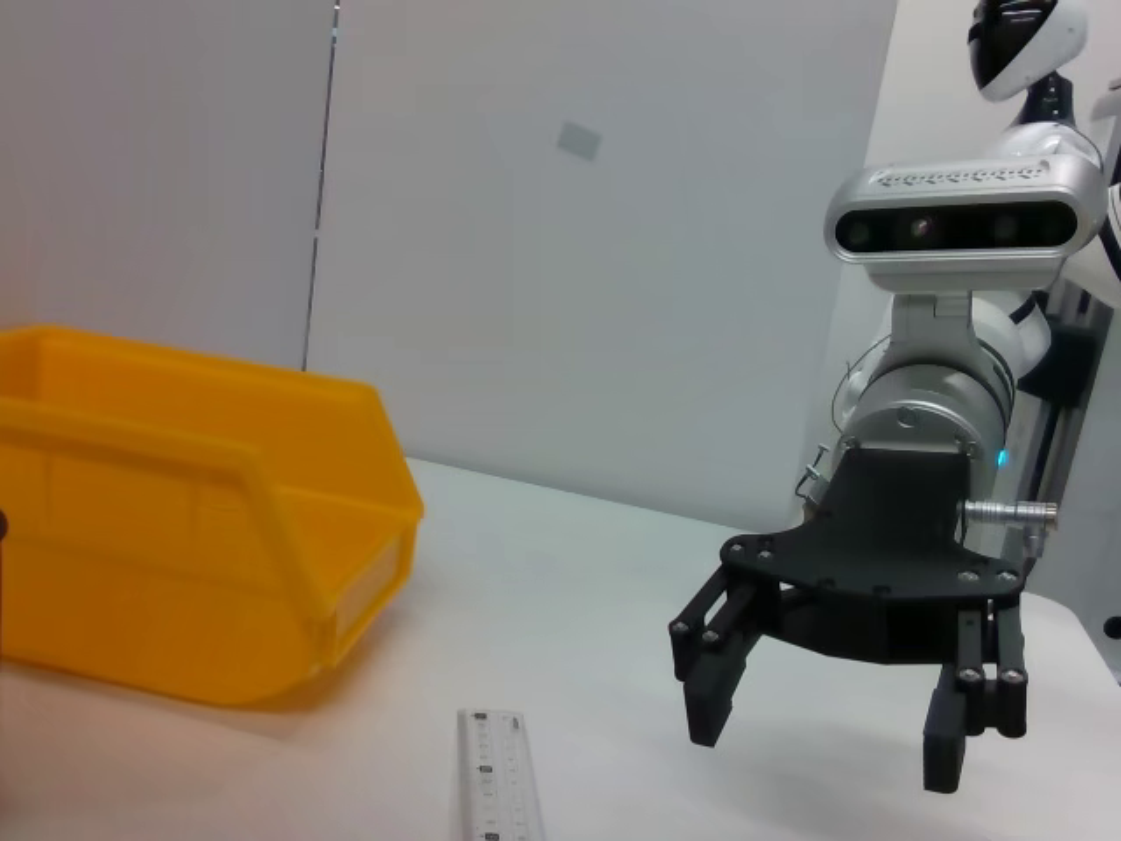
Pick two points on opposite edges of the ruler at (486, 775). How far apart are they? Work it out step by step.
Real span: about 3.1 cm
Edge pixels: (458, 775), (533, 775)
Span in pixels = 533 - 458 = 75 px
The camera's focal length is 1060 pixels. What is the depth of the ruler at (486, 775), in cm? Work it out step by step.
Distance from the camera = focal length * real span / span in pixels = 1060 * 3.1 / 75 = 43.8 cm
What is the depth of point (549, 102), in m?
0.785
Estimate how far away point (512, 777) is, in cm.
43.3
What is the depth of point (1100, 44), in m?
2.113
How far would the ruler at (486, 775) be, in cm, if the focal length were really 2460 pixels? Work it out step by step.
Distance from the camera = focal length * real span / span in pixels = 2460 * 3.1 / 75 = 101.7 cm
